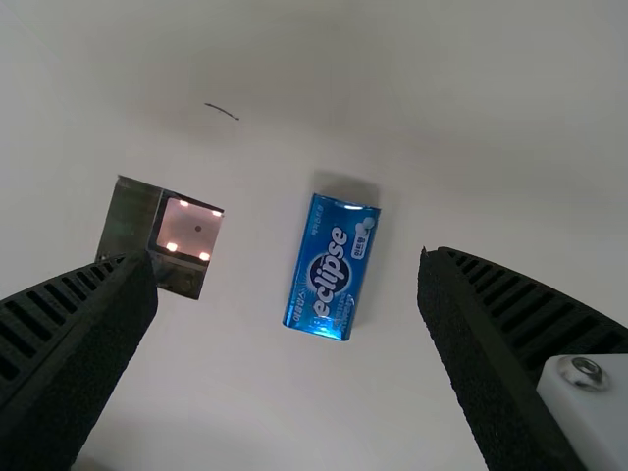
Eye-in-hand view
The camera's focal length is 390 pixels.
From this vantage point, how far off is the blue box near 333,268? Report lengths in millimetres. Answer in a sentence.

From where the picture was taken, the blue box near 333,268 is about 208 millimetres away.

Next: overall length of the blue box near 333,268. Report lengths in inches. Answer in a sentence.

At its longest, the blue box near 333,268 measures roughly 2.9 inches.

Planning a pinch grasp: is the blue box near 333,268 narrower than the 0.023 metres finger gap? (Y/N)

N

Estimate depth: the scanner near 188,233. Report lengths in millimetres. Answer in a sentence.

Looking through the camera, the scanner near 188,233 is about 234 millimetres away.

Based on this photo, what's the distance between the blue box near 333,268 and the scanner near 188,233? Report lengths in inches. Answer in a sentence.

As the crow flies, the blue box near 333,268 to the scanner near 188,233 is 3.6 inches.

